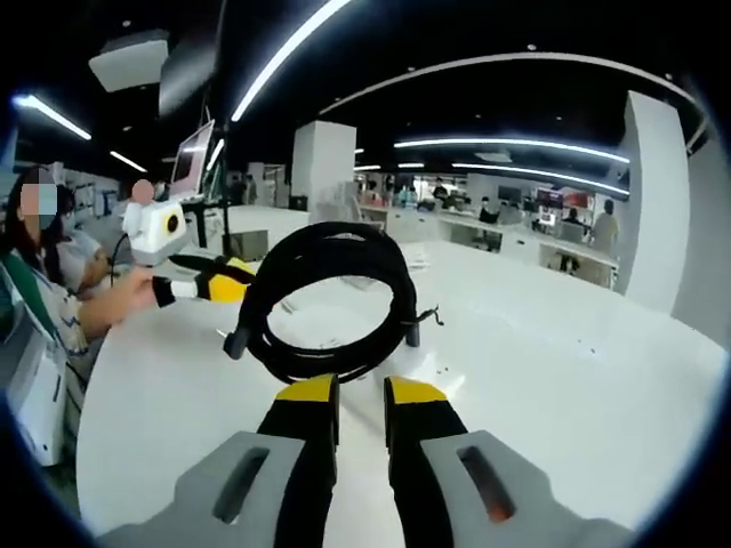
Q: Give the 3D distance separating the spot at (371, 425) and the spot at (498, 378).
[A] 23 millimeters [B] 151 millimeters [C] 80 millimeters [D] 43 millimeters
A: B
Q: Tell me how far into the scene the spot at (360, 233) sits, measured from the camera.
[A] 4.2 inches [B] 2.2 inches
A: A
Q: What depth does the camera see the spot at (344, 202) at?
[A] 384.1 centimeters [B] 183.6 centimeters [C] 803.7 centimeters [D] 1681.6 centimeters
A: A
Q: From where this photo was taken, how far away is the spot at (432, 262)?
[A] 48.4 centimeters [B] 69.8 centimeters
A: B
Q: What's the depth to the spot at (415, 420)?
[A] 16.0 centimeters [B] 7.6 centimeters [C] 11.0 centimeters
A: B
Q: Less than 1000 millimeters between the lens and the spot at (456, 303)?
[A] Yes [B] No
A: A
